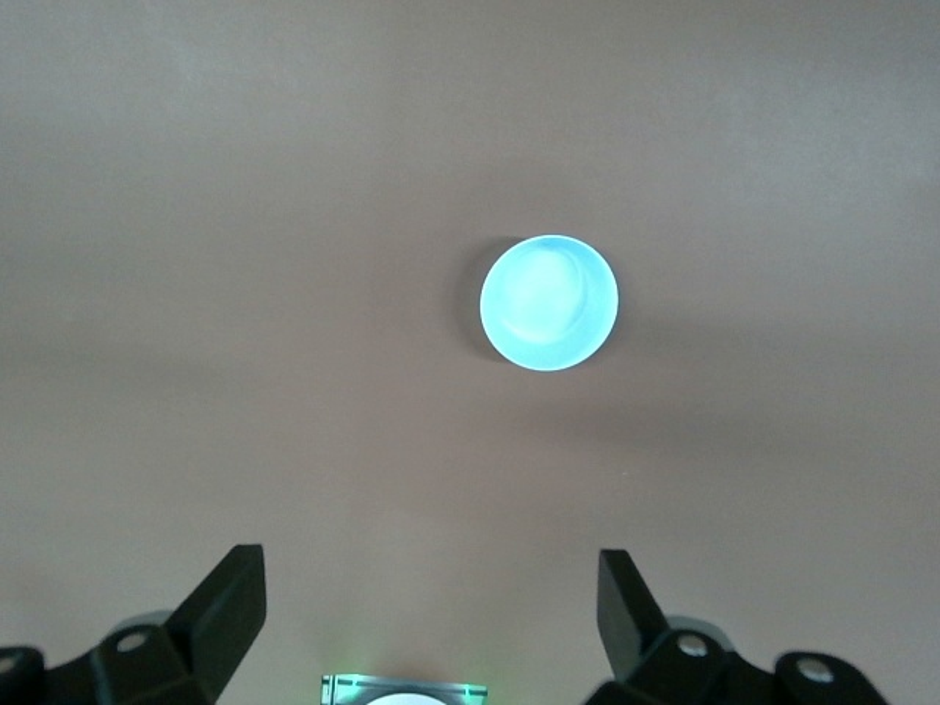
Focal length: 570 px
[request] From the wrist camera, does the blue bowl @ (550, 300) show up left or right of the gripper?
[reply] right
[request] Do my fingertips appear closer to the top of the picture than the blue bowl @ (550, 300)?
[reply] no
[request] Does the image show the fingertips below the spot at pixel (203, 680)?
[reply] no
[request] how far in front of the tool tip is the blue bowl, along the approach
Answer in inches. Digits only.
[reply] 14.9
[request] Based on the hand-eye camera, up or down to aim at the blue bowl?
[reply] up
